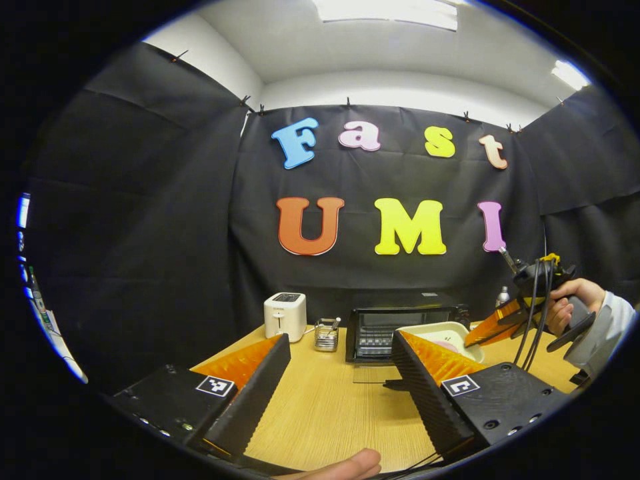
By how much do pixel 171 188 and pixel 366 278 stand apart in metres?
0.91

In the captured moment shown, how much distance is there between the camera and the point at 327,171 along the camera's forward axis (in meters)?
1.01

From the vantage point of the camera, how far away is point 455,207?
0.86 metres

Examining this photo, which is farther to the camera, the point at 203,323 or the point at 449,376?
the point at 203,323

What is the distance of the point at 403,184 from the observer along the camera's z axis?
0.94 metres

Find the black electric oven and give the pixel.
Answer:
(386,323)

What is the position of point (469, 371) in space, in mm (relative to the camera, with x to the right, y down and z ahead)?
(71, 74, 65)

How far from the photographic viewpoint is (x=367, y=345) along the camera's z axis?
515 mm

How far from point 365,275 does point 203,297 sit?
713 millimetres

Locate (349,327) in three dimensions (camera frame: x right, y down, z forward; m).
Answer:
(0.067, 0.243, 0.480)

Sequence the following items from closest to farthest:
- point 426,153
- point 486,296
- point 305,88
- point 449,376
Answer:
1. point 449,376
2. point 486,296
3. point 426,153
4. point 305,88

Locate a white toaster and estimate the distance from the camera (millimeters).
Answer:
(285, 315), 614 millimeters

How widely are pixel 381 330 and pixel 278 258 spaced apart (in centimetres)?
56.5

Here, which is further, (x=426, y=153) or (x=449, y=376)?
(x=426, y=153)

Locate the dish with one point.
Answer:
(443, 331)

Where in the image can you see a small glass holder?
(326, 333)

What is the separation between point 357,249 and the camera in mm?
911

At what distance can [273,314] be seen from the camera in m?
0.62

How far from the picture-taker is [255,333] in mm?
658

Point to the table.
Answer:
(332, 407)

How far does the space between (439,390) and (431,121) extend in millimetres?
1384

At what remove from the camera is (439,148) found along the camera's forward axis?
0.94 meters
